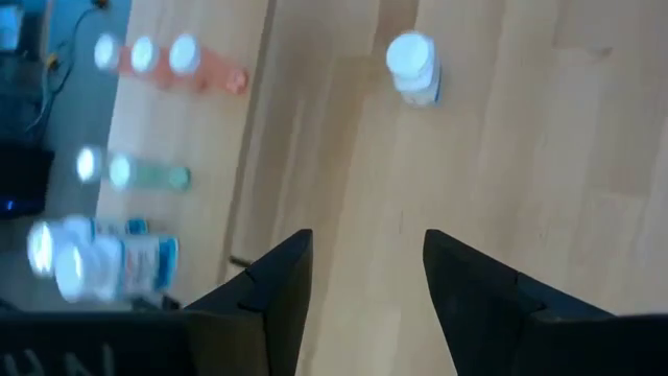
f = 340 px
To set a cup at the far left of the pair in the image, next to which object should it go, the white bottle at pixel (411, 59) or the smooth white plastic cap at pixel (108, 46)?

the smooth white plastic cap

Reading the objects left to right like words in a sentence, does the white bottle at pixel (411, 59) come before or after the smooth white plastic cap at pixel (108, 46)?

after

